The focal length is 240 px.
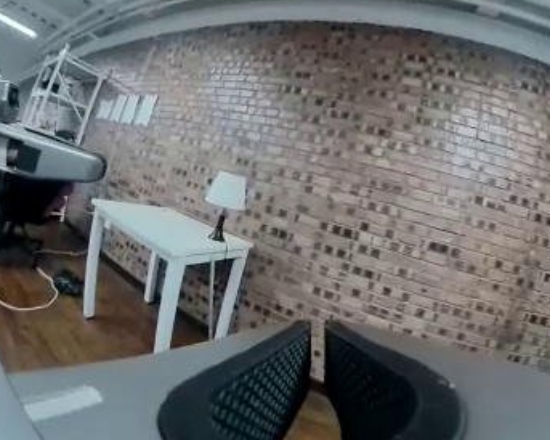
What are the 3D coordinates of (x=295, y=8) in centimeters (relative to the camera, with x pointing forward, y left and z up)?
(152.9, -10.3, 165.0)

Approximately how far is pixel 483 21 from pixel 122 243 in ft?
11.052

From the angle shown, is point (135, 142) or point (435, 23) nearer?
point (435, 23)

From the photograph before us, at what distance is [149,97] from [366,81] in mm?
1987

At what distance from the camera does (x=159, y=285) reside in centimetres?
186.9

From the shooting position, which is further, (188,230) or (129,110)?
(129,110)

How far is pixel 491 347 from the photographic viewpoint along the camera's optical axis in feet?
3.082

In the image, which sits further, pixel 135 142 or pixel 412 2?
pixel 135 142

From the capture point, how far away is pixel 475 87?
3.325 feet

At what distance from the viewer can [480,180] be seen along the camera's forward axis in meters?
1.012

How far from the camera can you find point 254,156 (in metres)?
1.579

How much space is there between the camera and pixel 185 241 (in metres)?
1.157

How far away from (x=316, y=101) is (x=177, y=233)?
3.692 feet

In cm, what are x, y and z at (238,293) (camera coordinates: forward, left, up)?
(158.3, 24.6, -47.5)

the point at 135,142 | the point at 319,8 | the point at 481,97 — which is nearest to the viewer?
the point at 481,97

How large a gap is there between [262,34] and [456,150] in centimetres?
166.2

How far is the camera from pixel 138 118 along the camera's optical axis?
2.164 metres

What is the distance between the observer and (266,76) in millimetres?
1584

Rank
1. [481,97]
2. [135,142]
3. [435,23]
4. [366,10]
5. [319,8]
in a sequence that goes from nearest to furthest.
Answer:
[481,97], [435,23], [366,10], [319,8], [135,142]

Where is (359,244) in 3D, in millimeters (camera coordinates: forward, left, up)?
(1277, -462, -141)

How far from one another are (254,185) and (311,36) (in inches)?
45.61

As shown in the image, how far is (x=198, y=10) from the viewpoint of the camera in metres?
1.995

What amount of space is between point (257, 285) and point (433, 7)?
7.395ft
